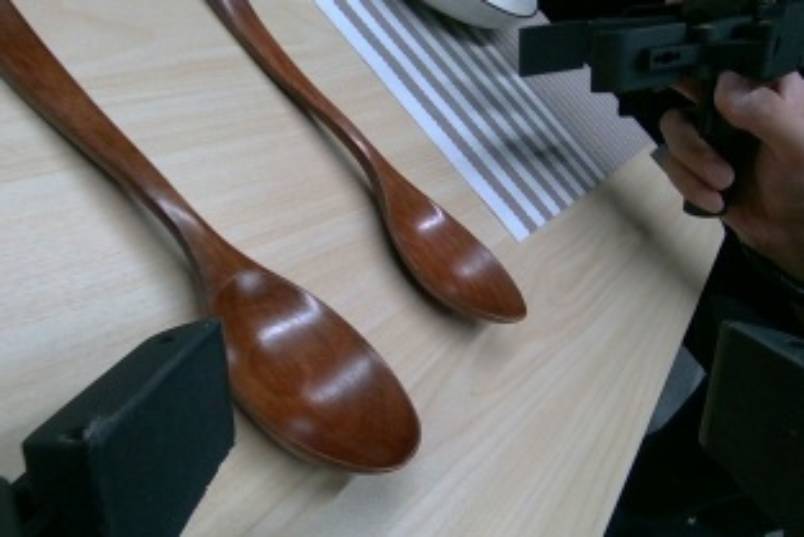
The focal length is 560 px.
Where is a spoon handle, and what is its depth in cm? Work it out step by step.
Location: (3, 26)
Edges: (65, 138), (97, 108)
Span in the image = √((97 - 65)² + (138 - 108)²) = 44 px
True span ≈ 1.2 cm
Distance from the camera = focal length · true span / span in the image = 560 · 1.2 / 44 = 15.3 cm
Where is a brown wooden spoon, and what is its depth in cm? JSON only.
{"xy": [317, 391], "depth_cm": 14.0}
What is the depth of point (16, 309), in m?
0.123
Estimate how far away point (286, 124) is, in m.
0.210
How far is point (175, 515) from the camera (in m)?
0.073
